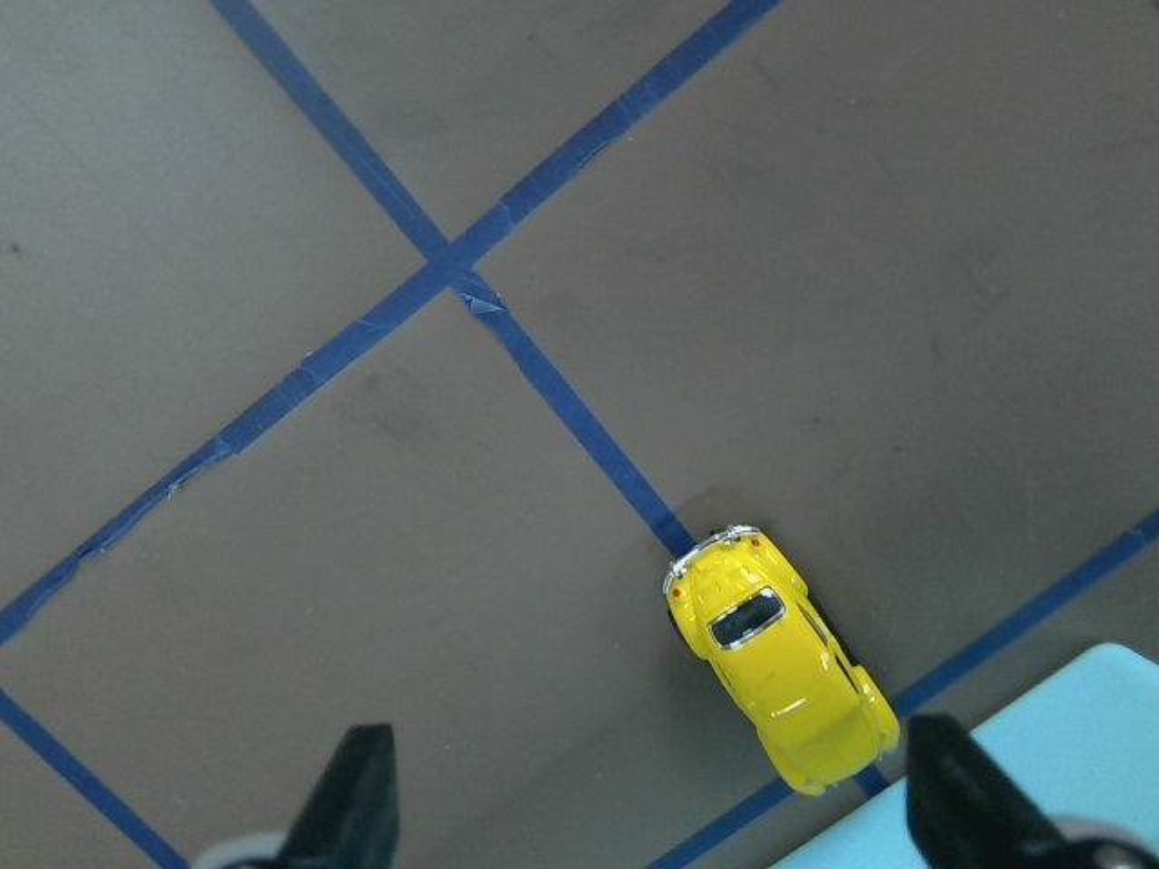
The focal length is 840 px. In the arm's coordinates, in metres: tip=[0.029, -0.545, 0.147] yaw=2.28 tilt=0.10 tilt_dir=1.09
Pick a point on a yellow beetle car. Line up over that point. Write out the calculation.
Yellow beetle car: pixel (743, 611)
Spot straight below the gripper: (602, 521)
Error right in the image ≈ 0.045 m
Error up in the image ≈ -0.024 m
Image right, in the arm's axes = (cos(yaw), sin(yaw)) = (cos(2.28), sin(2.28)) = (-0.651, 0.759)
Image up, in the arm's axes = (-sin(yaw), cos(yaw)) = (-0.759, -0.651)
Move = error right * image right + error up * image up = 0.045 * (-0.651, 0.759) + (-0.024) * (-0.759, -0.651) = (-0.011, 0.050) m
Target = tip + move = (0.029, -0.545) + (-0.011, 0.050) = (0.018, -0.495) m
Distance to move = sqrt((-0.011)^2 + 0.050^2) = 0.051 m
Lined up to begin with (within 0.02 m)? 0.051 >= 0.02, so no
